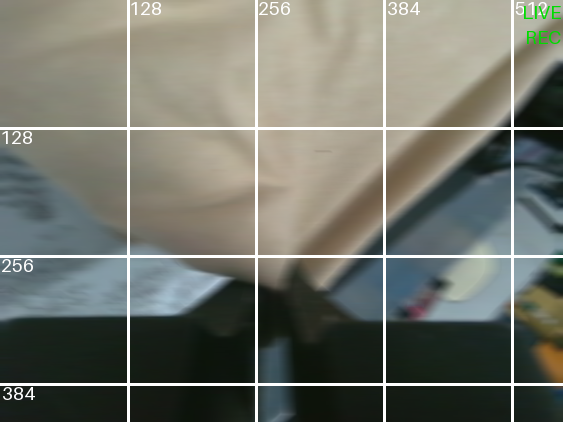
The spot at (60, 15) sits 8.0 centimeters from the camera.
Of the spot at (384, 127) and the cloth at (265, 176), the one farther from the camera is the spot at (384, 127).
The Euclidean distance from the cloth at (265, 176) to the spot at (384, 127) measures 6.6 centimeters.
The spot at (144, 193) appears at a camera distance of 10.6 centimeters.
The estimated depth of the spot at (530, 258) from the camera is 199.3 centimeters.
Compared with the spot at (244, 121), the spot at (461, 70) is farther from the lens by 5.1 centimeters.
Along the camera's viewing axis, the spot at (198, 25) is 10.1 centimeters out.
